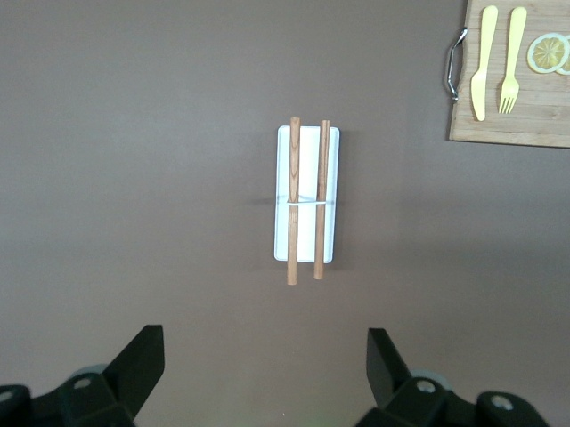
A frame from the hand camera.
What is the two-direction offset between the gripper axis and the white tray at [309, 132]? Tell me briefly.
It's 43mm right and 158mm up.
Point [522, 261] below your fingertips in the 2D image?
No.
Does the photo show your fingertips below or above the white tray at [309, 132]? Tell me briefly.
In the photo, the fingertips are below the white tray at [309, 132].
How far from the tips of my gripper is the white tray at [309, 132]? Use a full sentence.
The separation between the fingertips and the white tray at [309, 132] measures 412mm.
